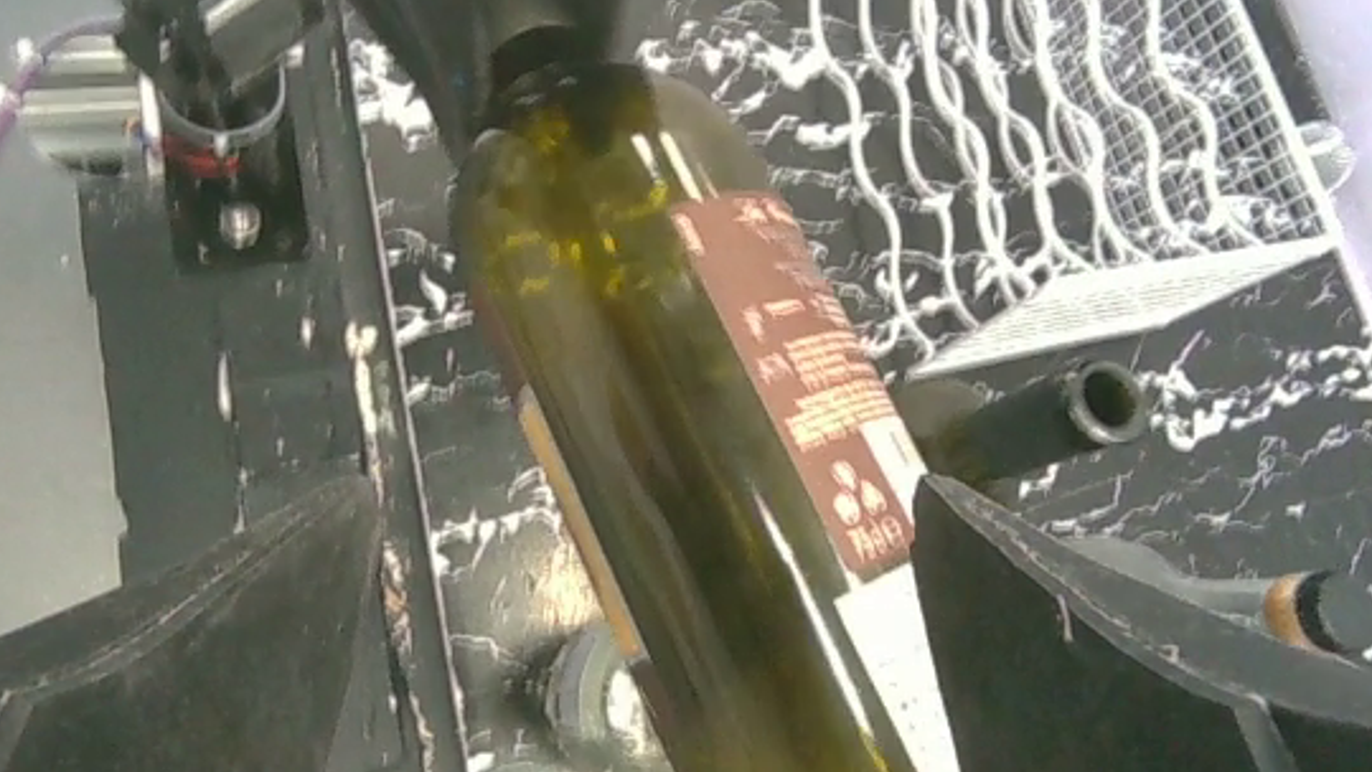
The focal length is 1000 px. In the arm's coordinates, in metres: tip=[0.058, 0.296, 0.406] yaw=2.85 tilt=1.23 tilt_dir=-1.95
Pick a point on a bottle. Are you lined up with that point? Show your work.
Bottle: pixel (720, 443)
Going straight down, the gripper lands at: (579, 558)
Offset right in the picture ≈ 0.020 m
Offset up in the picture ≈ 0.017 m
Picture right, in the arm's axes = (cos(yaw), sin(yaw)) = (cos(2.85), sin(2.85)) = (-0.958, 0.287)
Picture up, in the arm's axes = (-sin(yaw), cos(yaw)) = (-0.287, -0.958)
Move = offset right * picture right + offset up * picture up = 0.020 * (-0.958, 0.287) + 0.017 * (-0.287, -0.958) = (-0.024, -0.011) m
Target = tip + move = (0.058, 0.296) + (-0.024, -0.011) = (0.034, 0.285) m
Length of the move = sqrt((-0.024)^2 + (-0.011)^2) = 0.026 m
Lined up (within 0.02 m)? 0.026 >= 0.02, so no
